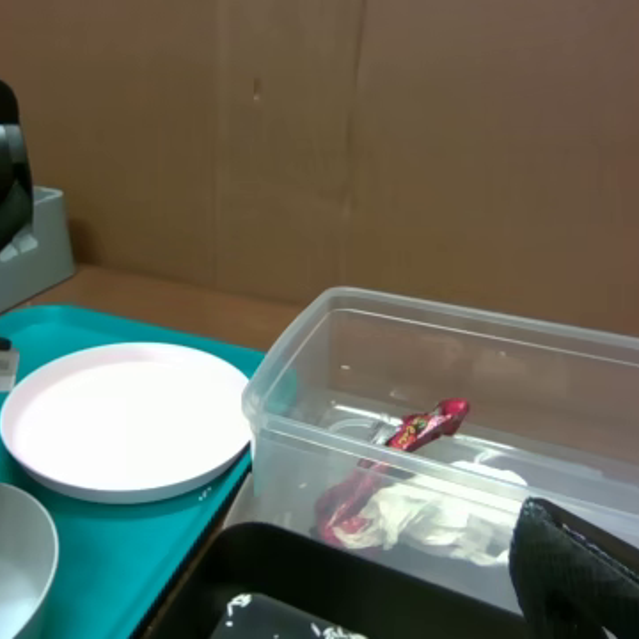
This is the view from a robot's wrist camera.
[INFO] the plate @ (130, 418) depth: 0.430 m
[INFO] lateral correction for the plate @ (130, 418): left
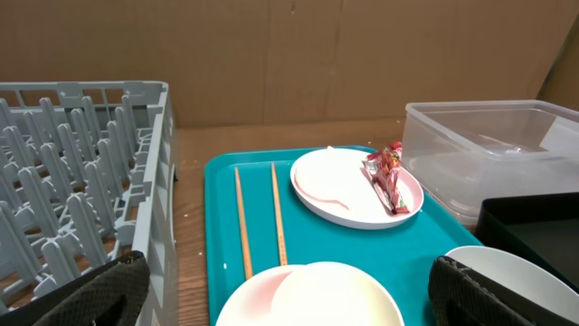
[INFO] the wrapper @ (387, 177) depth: 0.413 m
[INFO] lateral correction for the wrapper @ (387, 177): right
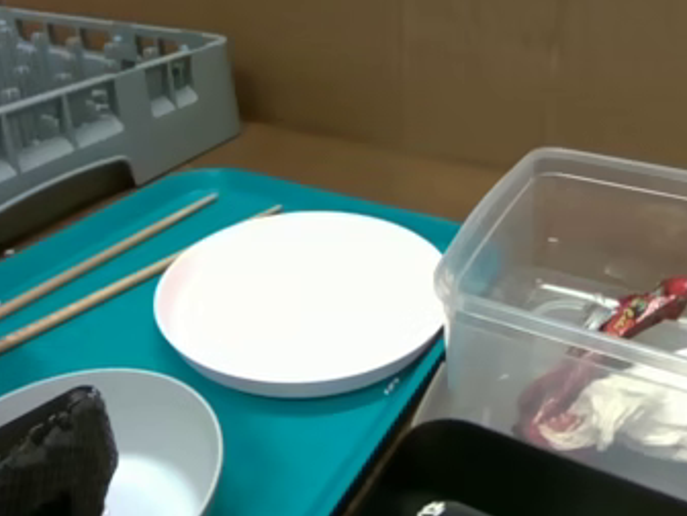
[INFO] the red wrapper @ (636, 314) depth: 0.353 m
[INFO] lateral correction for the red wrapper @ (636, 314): right
